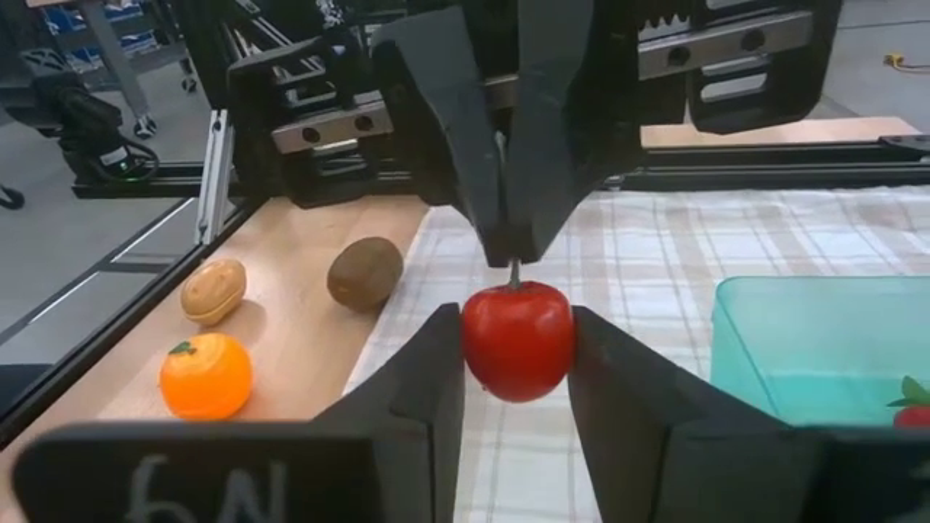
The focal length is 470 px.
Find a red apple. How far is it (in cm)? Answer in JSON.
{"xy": [516, 337], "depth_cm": 8.9}
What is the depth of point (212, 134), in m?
0.519
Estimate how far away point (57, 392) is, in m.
0.342
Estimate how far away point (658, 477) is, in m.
0.062
